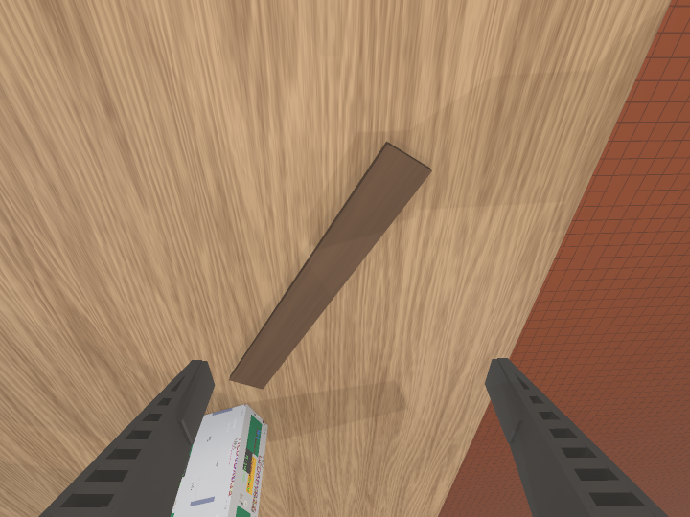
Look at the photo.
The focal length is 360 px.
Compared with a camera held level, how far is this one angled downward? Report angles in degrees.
53
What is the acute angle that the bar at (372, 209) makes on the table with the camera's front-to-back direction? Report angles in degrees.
36
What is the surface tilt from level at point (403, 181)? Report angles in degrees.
0
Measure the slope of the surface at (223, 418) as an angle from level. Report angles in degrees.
90
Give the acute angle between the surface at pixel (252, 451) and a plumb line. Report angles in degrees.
0
